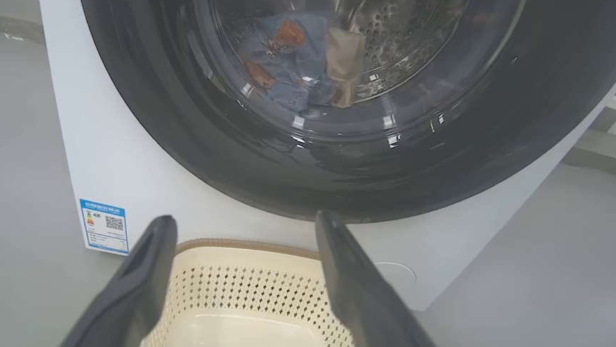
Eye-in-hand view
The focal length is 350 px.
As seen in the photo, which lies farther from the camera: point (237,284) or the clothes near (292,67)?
point (237,284)
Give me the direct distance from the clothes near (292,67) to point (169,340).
about 39.6 centimeters
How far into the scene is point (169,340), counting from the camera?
about 46.3 centimeters
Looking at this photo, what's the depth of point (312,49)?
about 39.6 centimeters
